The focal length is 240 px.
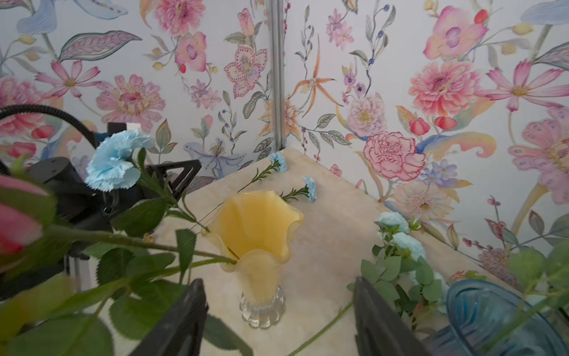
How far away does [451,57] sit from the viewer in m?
0.439

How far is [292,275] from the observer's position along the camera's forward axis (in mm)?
543

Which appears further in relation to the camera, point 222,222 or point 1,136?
point 1,136

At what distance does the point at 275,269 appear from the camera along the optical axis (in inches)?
13.36

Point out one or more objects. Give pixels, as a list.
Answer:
- blue glass vase (497, 322)

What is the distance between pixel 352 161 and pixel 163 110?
1.874 feet

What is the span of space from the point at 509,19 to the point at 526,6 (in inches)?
0.84

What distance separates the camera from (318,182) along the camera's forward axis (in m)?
0.785

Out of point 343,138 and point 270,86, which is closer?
point 343,138

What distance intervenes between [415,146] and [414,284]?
0.925 ft

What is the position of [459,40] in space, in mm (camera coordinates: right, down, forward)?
(320, -235, 421)

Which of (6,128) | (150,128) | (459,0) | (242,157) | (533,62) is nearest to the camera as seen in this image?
(533,62)

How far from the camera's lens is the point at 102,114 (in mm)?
559

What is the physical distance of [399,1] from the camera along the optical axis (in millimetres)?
463

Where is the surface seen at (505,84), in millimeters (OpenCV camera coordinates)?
(378, -150, 401)

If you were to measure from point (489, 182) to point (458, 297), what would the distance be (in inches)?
12.18

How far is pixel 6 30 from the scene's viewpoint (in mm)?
405

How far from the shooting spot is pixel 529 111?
1.294ft
